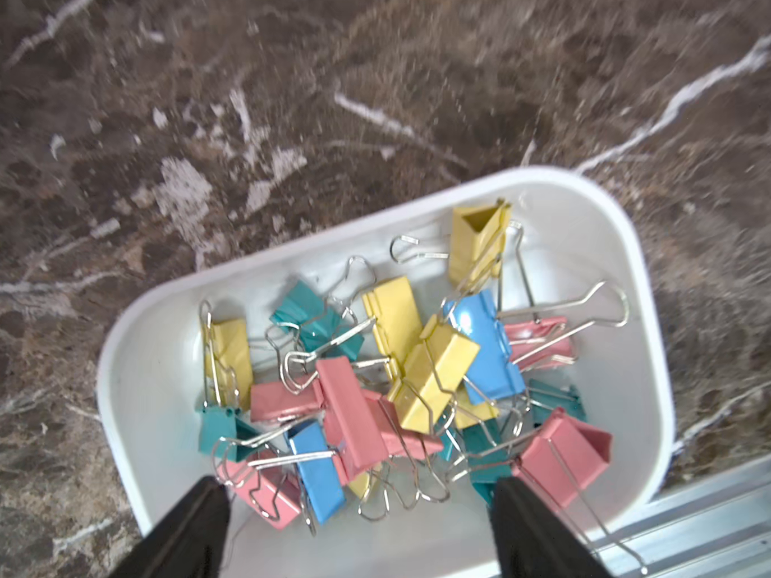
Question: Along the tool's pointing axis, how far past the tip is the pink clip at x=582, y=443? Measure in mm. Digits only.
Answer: 57

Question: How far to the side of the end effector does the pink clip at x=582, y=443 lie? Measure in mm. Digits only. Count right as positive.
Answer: 99

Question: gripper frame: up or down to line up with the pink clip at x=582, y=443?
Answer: down

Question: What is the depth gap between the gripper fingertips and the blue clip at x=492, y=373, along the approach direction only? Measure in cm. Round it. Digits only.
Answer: 9

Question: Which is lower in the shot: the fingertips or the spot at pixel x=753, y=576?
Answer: the spot at pixel x=753, y=576

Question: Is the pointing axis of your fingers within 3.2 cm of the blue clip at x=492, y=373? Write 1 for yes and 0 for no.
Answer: 0

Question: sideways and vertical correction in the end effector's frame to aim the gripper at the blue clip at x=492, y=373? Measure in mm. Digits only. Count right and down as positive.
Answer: (67, 35)

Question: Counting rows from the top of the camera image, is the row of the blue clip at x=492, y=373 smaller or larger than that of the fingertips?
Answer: smaller

